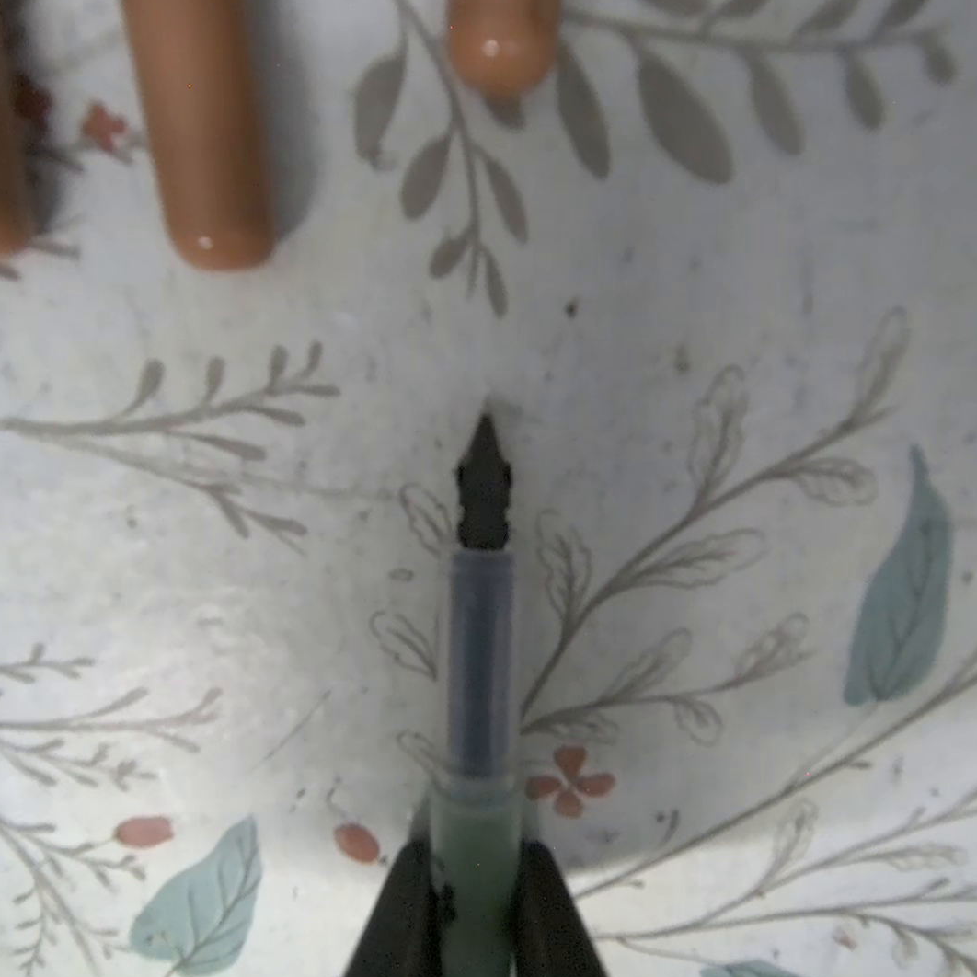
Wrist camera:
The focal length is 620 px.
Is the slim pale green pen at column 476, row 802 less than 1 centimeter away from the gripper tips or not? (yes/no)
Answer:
No
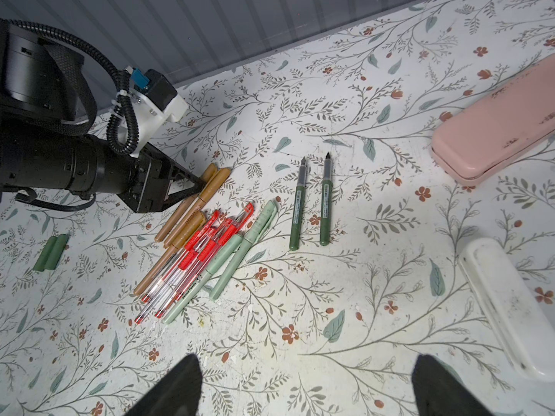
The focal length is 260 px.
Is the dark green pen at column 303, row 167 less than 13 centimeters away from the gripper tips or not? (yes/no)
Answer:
No
